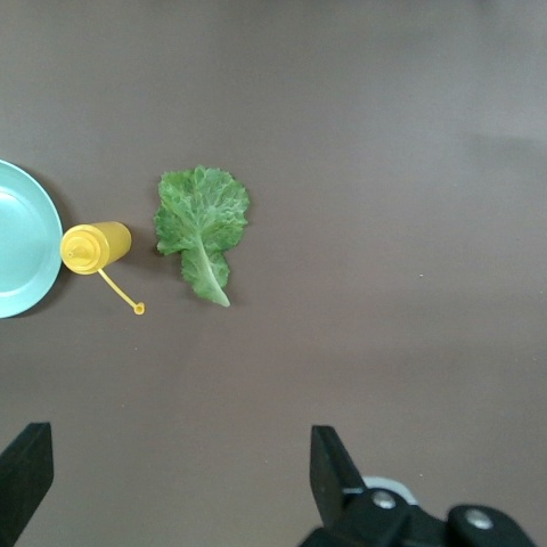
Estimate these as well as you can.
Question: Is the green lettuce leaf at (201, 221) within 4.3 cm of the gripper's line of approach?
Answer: No.

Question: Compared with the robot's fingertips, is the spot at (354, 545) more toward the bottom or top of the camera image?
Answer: Bottom.

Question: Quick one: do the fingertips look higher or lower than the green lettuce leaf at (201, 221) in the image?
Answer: Lower.

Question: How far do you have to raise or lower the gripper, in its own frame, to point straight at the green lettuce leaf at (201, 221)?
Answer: Up 8.1 cm.

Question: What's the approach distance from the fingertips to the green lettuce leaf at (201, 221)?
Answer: Roughly 38.0 cm.

